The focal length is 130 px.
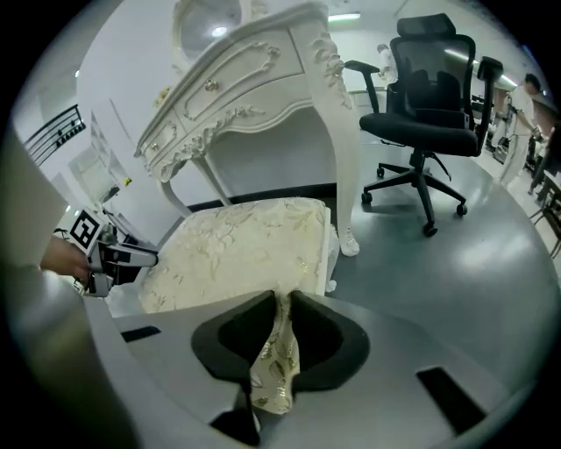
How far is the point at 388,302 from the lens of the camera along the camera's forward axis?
354 mm

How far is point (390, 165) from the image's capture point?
0.735 m

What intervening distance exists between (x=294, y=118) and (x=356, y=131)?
49.5 cm

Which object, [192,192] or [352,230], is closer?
[352,230]

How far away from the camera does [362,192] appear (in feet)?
2.485

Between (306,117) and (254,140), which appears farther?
(254,140)

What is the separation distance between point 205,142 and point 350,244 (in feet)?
2.038

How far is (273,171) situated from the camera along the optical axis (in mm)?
830

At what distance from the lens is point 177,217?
5.023 ft

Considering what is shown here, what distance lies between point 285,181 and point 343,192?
0.577 metres

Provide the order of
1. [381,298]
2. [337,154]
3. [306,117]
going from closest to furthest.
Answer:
[337,154], [381,298], [306,117]

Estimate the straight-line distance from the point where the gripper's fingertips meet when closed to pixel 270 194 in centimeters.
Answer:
89.2

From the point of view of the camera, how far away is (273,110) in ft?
0.764

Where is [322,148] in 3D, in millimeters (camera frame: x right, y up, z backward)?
(213, 410, -642)

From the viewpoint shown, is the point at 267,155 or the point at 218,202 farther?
the point at 218,202

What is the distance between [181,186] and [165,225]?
646 millimetres

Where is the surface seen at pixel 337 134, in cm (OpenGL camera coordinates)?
(11.8, 19.2, -23.9)

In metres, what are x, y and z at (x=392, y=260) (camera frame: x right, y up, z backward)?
(0.446, -0.143, -0.441)

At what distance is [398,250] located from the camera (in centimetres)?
45.3

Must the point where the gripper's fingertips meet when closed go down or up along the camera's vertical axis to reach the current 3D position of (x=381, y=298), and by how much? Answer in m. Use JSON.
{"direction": "down", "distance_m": 0.210}

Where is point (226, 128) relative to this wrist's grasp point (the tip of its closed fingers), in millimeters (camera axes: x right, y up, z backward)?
(-143, 312, -190)

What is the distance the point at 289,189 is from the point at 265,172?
20.3 centimetres

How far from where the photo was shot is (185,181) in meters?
1.102

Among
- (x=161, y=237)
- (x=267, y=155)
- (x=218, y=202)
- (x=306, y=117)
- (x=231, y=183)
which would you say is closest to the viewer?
(x=306, y=117)

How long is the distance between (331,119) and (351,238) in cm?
40.7

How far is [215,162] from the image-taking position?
0.887m

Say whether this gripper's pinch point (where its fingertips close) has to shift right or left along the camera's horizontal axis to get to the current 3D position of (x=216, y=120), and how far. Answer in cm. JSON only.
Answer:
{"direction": "left", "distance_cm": 17.3}
